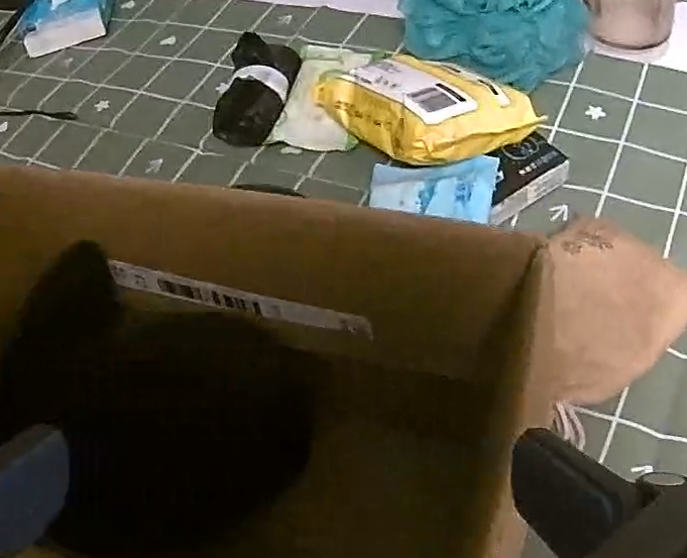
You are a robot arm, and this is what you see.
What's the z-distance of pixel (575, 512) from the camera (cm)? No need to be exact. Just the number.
11
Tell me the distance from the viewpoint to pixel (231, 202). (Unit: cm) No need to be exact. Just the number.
27
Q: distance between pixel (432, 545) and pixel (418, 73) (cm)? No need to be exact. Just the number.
29
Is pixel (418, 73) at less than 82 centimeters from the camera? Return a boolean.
True
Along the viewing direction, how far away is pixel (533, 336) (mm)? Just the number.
219
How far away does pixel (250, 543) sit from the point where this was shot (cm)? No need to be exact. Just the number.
33
